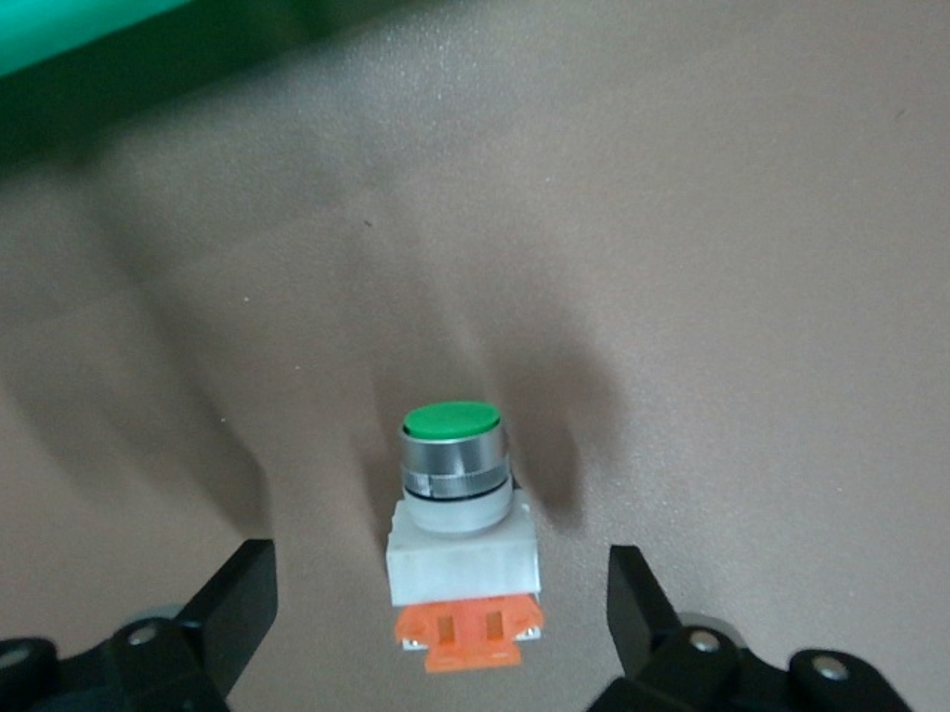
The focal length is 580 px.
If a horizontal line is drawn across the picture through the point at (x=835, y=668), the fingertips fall above it.
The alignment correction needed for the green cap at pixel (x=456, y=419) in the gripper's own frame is 0.5 centimetres to the right and 5.0 centimetres up.
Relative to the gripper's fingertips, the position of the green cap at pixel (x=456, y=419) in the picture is higher.
